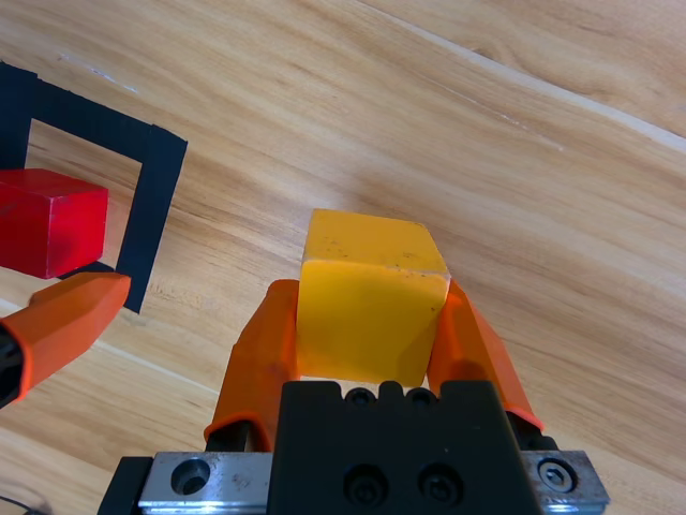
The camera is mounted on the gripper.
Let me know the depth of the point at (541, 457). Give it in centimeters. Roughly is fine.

8 centimeters, roughly.

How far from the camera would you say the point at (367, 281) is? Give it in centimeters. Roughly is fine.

Maybe 12 centimeters.

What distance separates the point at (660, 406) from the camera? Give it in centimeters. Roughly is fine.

22 centimeters from the camera.

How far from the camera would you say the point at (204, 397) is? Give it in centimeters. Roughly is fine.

Looks like 25 centimeters.

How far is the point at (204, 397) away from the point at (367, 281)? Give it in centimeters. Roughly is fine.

approx 18 centimeters

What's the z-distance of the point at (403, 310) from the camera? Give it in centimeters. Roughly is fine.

It's roughly 12 centimeters from the lens.

